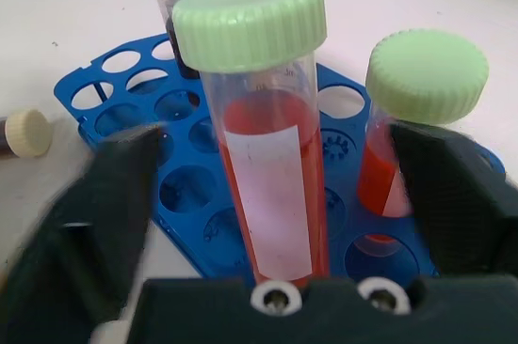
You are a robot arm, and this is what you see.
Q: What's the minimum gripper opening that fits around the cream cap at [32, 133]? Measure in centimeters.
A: 3.1 cm
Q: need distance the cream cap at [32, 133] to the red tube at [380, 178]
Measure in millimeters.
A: 222 mm
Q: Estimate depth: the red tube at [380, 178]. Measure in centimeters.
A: 14.1 cm
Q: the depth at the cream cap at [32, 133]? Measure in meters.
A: 0.248 m
